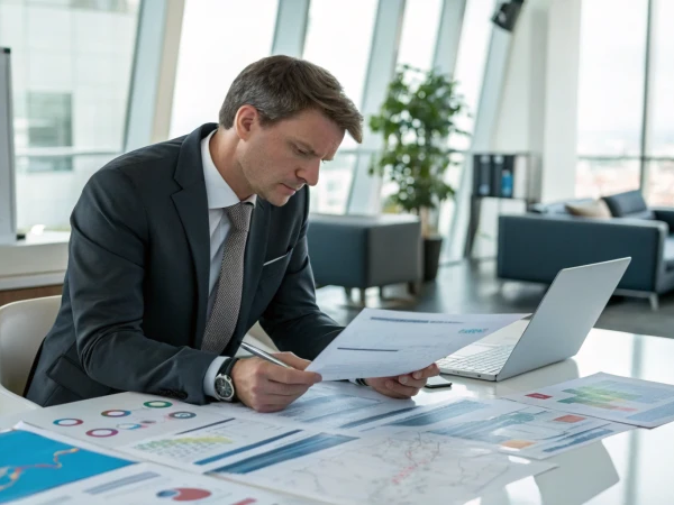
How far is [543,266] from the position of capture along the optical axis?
27.1 ft

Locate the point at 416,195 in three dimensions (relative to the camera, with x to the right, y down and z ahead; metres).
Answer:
(0.76, -0.54, 8.84)

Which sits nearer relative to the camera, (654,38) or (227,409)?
(227,409)

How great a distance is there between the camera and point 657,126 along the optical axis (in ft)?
34.5

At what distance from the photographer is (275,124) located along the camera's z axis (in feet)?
6.12

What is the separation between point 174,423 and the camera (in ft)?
4.95

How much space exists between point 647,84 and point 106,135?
6596 millimetres

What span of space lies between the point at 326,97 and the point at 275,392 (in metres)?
0.61

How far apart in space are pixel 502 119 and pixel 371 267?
453 cm

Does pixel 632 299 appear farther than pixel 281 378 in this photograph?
Yes

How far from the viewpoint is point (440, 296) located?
8115mm

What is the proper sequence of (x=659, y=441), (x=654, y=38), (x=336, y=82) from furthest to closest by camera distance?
1. (x=654, y=38)
2. (x=336, y=82)
3. (x=659, y=441)

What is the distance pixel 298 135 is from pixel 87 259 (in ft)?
1.60

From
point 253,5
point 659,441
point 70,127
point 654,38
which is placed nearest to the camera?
point 659,441

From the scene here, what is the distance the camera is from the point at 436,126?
8.83 metres

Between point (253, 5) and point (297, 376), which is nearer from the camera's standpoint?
point (297, 376)

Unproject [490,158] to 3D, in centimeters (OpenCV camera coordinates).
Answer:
(165, -101, 991)

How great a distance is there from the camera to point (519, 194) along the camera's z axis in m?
9.82

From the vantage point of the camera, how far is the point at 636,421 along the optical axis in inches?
62.8

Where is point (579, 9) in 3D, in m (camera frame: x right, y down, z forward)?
(2.81, -2.82, 10.70)

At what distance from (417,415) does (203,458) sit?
45 cm

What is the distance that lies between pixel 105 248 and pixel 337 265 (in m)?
5.74

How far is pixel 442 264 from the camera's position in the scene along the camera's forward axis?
1055 cm
